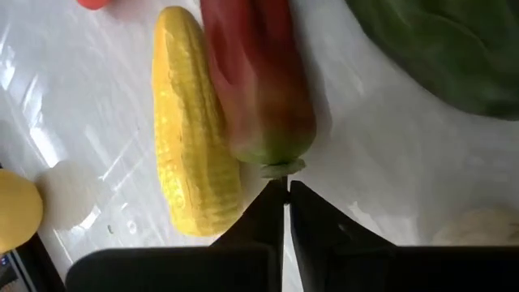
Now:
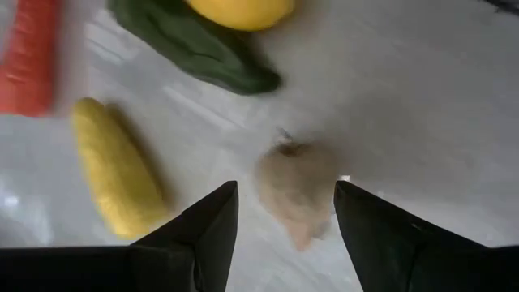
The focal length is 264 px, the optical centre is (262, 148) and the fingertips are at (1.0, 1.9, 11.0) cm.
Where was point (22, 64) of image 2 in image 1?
out of view
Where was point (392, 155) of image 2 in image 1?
out of view
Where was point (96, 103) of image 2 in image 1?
[194, 23]
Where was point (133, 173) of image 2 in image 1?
[222, 152]
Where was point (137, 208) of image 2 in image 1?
[218, 207]
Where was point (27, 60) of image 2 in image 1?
out of view
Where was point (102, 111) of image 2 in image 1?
[201, 39]
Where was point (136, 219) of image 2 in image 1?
[212, 222]
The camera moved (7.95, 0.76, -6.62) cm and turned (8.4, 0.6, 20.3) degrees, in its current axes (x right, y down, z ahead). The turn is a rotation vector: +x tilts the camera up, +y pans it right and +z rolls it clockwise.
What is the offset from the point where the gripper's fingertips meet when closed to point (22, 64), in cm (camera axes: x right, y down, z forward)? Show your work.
Match in image 1: out of view, so can't triangulate
Depth by eye ≈ 21.8 cm
Right of the camera ≈ -20.1 cm
Down from the camera ≈ -7.0 cm
From the fingertips = (right, down, depth) − fingertips = (-20.1, -7.0, 21.8) − (1.0, 1.9, 11.0) = (-21.1, -8.9, 10.8) cm
Between the fingers? no
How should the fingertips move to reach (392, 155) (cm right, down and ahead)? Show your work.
Match in image 1: out of view, so can't triangulate
Depth by eye ≈ 14.9 cm
Right of the camera = (x − centre x) × depth / focal length = (392 − 262) × 14.9 / 264 = 7.3 cm
Down from the camera = (y − centre y) × depth / focal length = (155 − 148) × 14.9 / 264 = 0.4 cm
From the fingertips = (right, down, depth) − fingertips = (7.3, 0.4, 14.9) − (1.0, 1.9, 11.0) = (6.3, -1.5, 3.9) cm
Between the fingers? no
